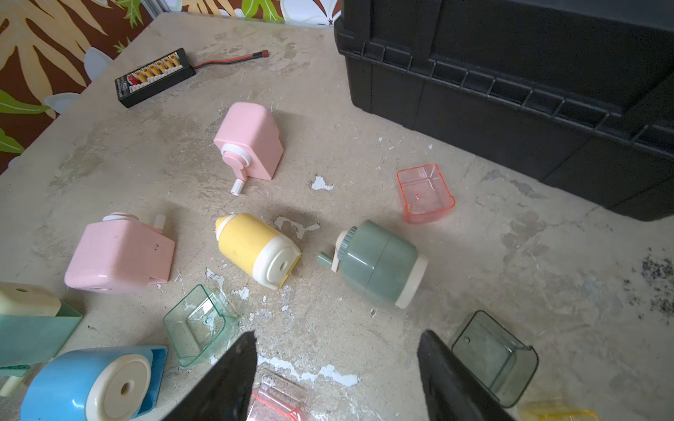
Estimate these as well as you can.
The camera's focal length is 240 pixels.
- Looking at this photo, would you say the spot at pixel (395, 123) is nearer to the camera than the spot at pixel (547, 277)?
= no
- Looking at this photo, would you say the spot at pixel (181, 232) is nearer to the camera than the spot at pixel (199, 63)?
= yes
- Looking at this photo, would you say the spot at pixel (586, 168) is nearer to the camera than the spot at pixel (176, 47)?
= yes
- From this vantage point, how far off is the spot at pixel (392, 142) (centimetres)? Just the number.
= 34.9
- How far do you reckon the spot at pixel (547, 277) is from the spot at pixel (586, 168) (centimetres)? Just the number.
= 11.4
